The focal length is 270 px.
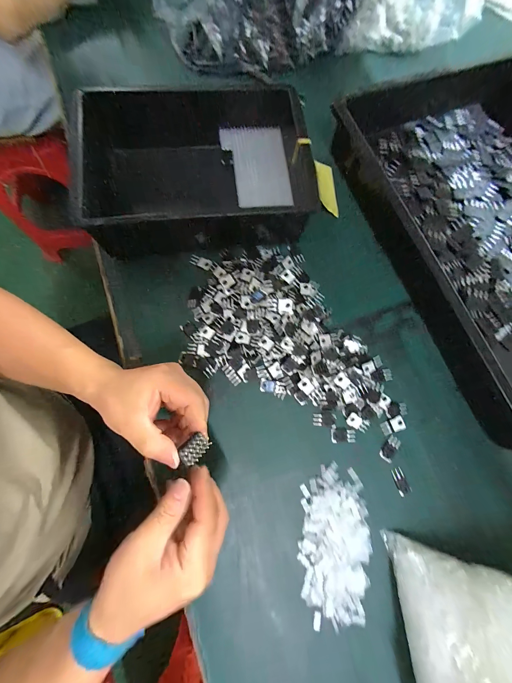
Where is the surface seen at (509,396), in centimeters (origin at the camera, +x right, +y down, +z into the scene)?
(34.9, 7.6, 36.7)

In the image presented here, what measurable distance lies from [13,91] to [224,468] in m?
0.900

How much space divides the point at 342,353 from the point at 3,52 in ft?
2.826

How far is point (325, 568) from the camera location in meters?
0.303

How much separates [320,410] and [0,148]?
1.041m

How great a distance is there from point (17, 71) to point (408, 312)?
90.2 cm

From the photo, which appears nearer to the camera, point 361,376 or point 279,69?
point 361,376

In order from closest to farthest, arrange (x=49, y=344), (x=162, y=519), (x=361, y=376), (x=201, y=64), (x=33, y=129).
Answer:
1. (x=162, y=519)
2. (x=49, y=344)
3. (x=361, y=376)
4. (x=201, y=64)
5. (x=33, y=129)

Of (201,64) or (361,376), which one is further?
(201,64)

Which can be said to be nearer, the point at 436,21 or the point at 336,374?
the point at 336,374

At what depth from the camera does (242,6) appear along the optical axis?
426 millimetres

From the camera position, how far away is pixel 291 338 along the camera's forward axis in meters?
0.341

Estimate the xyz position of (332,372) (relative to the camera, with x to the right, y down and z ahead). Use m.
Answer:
(0.098, 0.040, 0.342)

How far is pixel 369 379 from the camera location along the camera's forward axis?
360mm

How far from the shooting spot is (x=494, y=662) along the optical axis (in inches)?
9.14

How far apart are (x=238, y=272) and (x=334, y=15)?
0.527 meters

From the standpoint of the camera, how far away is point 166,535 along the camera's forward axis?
224mm

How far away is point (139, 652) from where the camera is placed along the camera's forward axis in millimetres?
615

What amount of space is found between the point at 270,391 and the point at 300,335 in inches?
3.26

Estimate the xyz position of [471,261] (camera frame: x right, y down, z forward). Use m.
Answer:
(0.326, -0.122, 0.404)

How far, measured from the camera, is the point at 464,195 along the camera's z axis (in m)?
0.432

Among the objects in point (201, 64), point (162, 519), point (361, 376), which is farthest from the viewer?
point (201, 64)

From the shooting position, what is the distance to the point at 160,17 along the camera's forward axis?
18.00 inches
